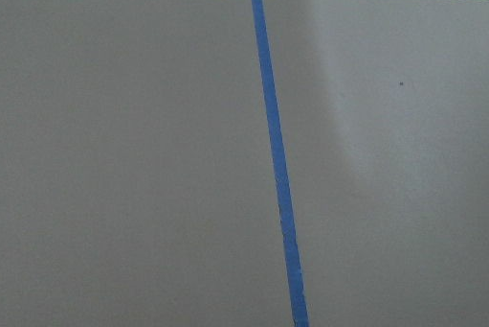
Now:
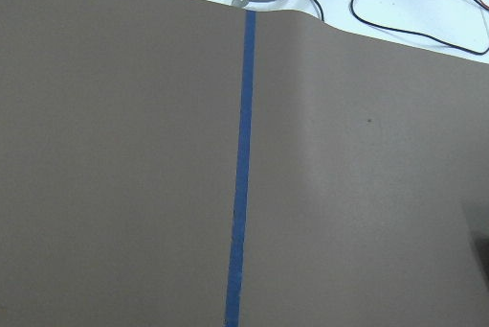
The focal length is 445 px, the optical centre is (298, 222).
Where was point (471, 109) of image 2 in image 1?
out of view
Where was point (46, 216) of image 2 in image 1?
[90, 245]
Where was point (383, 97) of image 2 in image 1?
[411, 56]
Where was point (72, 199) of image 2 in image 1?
[112, 223]
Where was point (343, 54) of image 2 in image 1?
[359, 19]
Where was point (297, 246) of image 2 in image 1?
[353, 231]
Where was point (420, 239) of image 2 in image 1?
[483, 200]
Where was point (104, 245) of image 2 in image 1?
[155, 264]
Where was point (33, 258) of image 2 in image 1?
[85, 291]
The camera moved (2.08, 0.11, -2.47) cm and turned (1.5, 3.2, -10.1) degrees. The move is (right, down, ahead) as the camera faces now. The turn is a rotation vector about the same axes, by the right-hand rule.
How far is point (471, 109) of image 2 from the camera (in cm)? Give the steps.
Same point in image 1: out of view, so can't triangulate
Estimated depth: about 48.1 cm
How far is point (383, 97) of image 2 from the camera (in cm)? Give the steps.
Same point in image 1: (411, 56)
Lens distortion: small
With the camera's turn undone = (411, 56) rotated by (-1.5, -3.2, 10.1) degrees = (410, 91)
Parallax in x = 410 - 383 = 27 px
Pixels from centre = 410 - 298 = 112 px
Depth = (focal length * move right - pixels from centre * move ahead) / parallax = (445 * 2.08 - 112 * (-2.47)) / 27 = (925.6 - (-276.64)) / 27 = 1202.24 / 27 = 44.5 cm
